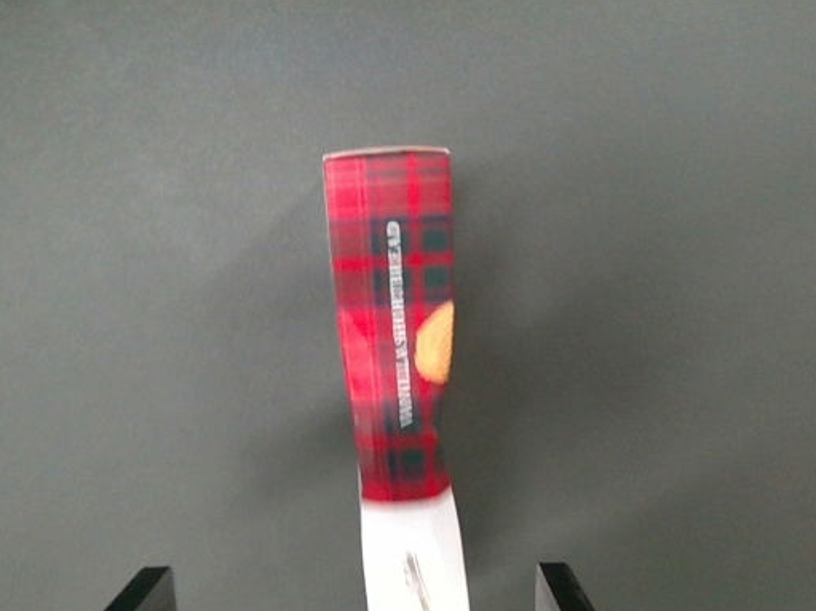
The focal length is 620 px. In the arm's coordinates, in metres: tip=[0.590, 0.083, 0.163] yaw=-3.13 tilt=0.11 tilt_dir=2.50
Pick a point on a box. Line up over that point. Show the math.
Box: pixel (396, 380)
Going straight down, the gripper lands at: (344, 399)
Offset right in the picture ≈ 0.018 m
Offset up in the picture ≈ 0.035 m
Picture right, in the arm's axes = (cos(yaw), sin(yaw)) = (cos(-3.13), sin(-3.13)) = (-1.000, -0.012)
Picture up, in the arm's axes = (-sin(yaw), cos(yaw)) = (0.012, -1.000)
Move = offset right * picture right + offset up * picture up = 0.018 * (-1.000, -0.012) + 0.035 * (0.012, -1.000) = (-0.018, -0.035) m
New position = tip + move = (0.590, 0.083) + (-0.018, -0.035) = (0.572, 0.048) m
Length of the move = sqrt((-0.018)^2 + (-0.035)^2) = 0.039 m
Lined up to begin with (within 0.02 m)? 0.039 >= 0.02, so no
